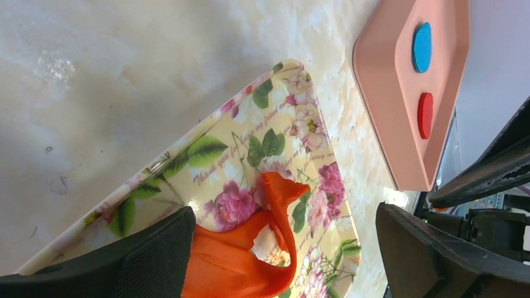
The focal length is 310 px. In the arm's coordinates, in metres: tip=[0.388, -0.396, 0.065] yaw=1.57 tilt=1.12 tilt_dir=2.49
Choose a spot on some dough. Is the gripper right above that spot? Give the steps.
Dough: pixel (231, 258)
Where the gripper would land: (231, 202)
Gap right in the picture ≈ -0.008 m
Gap up in the picture ≈ -0.028 m
Picture right, in the arm's axes = (cos(yaw), sin(yaw)) = (cos(1.57), sin(1.57)) = (0.001, 1.000)
Picture up, in the arm's axes = (-sin(yaw), cos(yaw)) = (-1.000, 0.001)
Move = gap right × picture right + gap up × picture up = -0.008 × (0.001, 1.000) + (-0.028) × (-1.000, 0.001) = (0.028, -0.008) m
Goal = tip + move = (0.388, -0.396) + (0.028, -0.008) = (0.416, -0.404) m
Distance to move = √(0.028² + (-0.008)²) = 0.029 m
Lined up (within 0.02 m)? 0.029 ≥ 0.02, so no
